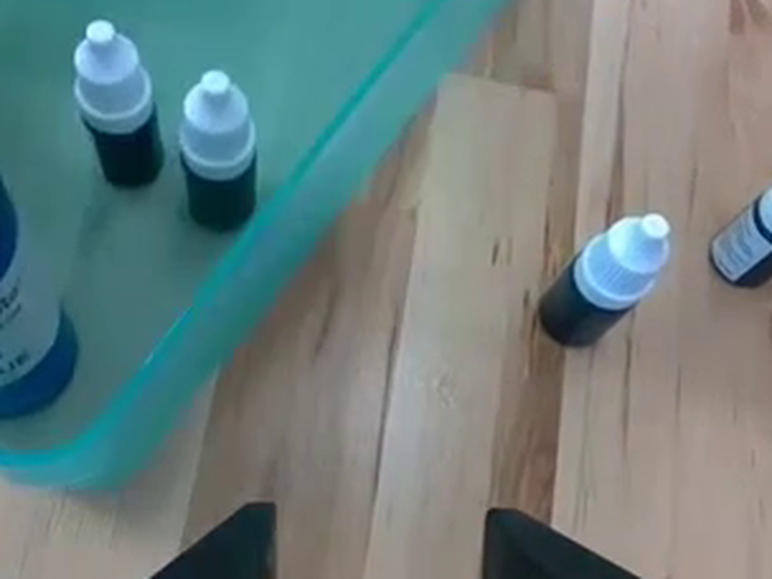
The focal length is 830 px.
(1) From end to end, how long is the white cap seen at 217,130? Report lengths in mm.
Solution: Approx. 26 mm.
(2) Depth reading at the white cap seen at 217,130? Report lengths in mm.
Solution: Approx. 192 mm.
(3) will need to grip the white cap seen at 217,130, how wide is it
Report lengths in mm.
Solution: Approx. 17 mm.
